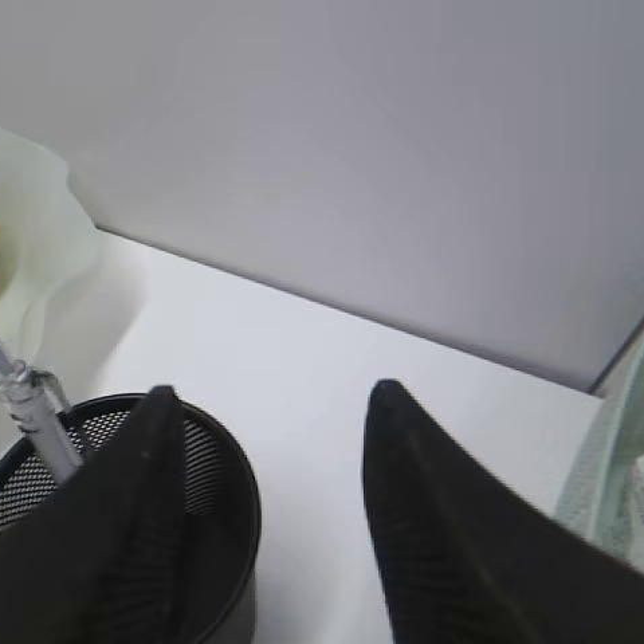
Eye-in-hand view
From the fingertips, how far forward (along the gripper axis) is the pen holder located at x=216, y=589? Something like 7.4 centimetres.
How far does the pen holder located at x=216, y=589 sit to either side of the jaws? Close to 2.1 centimetres to the left.
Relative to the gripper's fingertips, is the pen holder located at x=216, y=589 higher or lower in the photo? The pen holder located at x=216, y=589 is lower in the photo.
